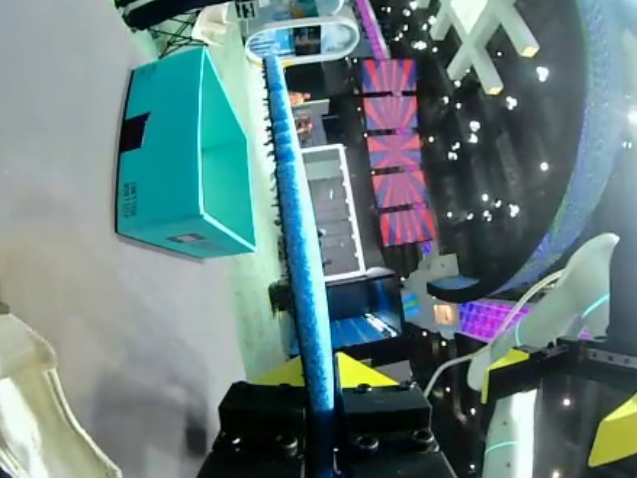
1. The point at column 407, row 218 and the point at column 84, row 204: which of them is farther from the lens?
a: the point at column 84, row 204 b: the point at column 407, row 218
b
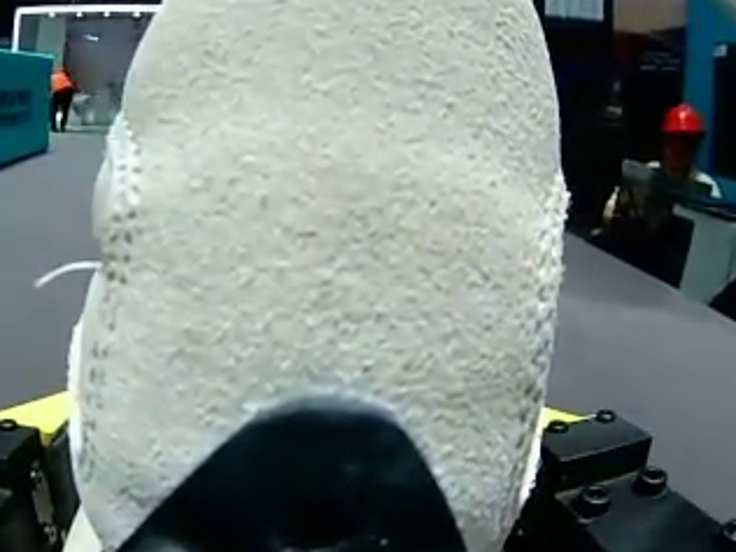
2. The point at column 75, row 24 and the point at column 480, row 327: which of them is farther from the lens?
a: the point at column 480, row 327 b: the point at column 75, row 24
b
